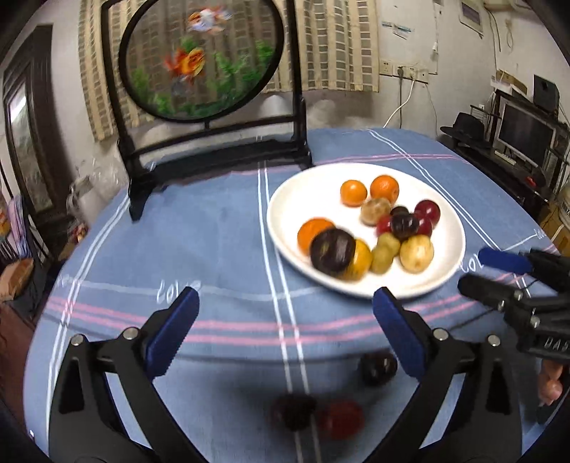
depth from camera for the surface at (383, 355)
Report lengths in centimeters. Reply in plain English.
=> The depth of the surface at (383, 355) is 13.2 centimeters.
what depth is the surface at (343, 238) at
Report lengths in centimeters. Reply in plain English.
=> The distance between the lens and the surface at (343, 238) is 17.7 centimeters.
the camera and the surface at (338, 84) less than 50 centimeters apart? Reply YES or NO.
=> NO.
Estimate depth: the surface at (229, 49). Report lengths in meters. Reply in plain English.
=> The distance from the camera to the surface at (229, 49) is 0.266 meters.
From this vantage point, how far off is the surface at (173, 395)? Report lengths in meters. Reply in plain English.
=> The camera is separated from the surface at (173, 395) by 0.128 meters.
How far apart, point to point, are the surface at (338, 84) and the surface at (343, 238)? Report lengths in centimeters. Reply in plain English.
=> In the real scene, the surface at (338, 84) and the surface at (343, 238) are separated by 82.7 centimeters, point to point.
